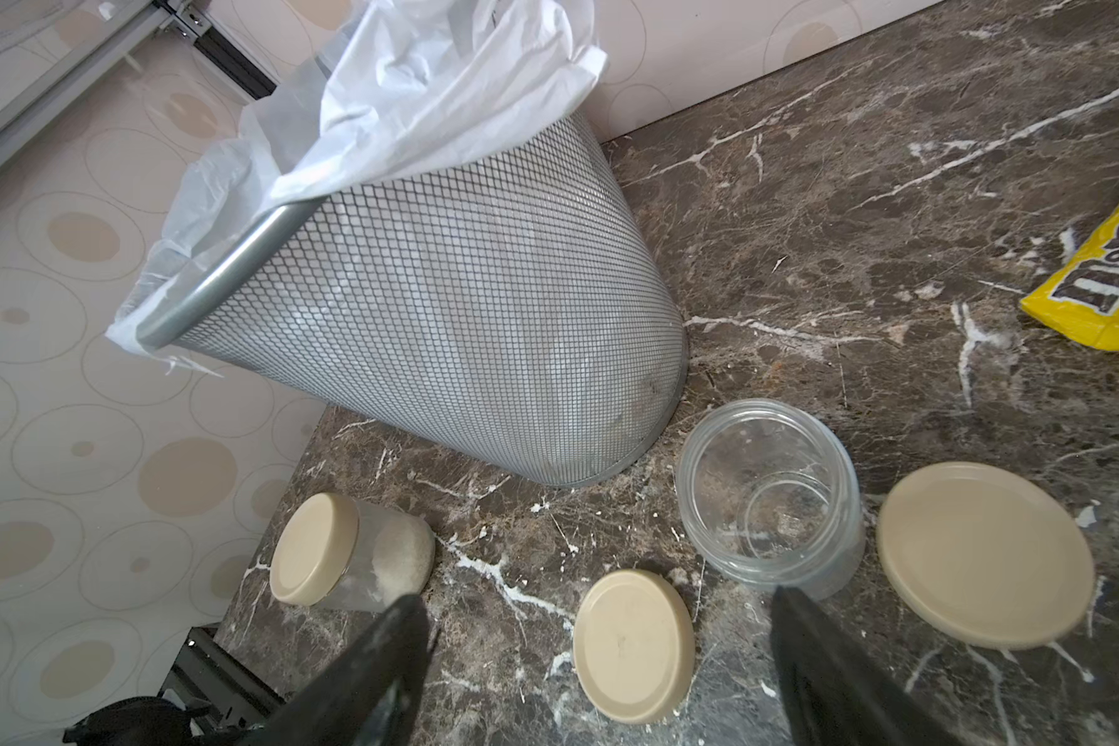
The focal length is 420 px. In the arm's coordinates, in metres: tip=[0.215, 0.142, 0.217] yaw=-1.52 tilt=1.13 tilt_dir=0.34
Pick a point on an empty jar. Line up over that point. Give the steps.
Empty jar: at (771, 495)
Spot straight below the gripper: (787, 651)
Offset right in the image ≈ 0.010 m (measured parallel to the ground, though from here the point appears left of the landing spot)
Offset up in the image ≈ 0.084 m
Image right, in the arm's axes = (cos(yaw), sin(yaw)) = (cos(-1.52), sin(-1.52)) = (0.051, -0.999)
Image up, in the arm's axes = (-sin(yaw), cos(yaw)) = (0.999, 0.051)
Move = offset right × image right + offset up × image up = 0.010 × (0.051, -0.999) + 0.084 × (0.999, 0.051) = (0.084, -0.006) m
New position = tip + move = (0.215, 0.142) + (0.084, -0.006) = (0.299, 0.136) m
Length of the move = √(0.084² + (-0.006)²) = 0.084 m
Lined up already (within 0.02 m)? 0.084 ≥ 0.02, so no
